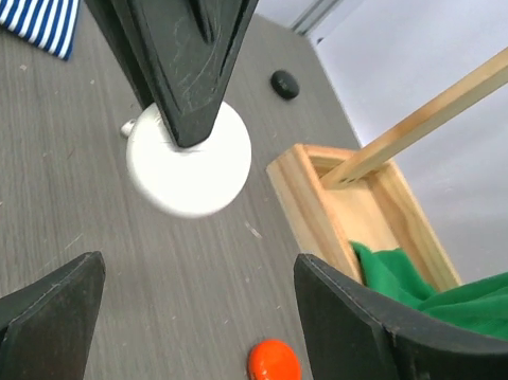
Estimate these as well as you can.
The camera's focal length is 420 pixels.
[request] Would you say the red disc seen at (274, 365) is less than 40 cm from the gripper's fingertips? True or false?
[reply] True
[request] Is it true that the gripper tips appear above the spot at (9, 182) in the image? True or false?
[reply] False
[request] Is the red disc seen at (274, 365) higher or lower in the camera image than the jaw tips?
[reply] Lower
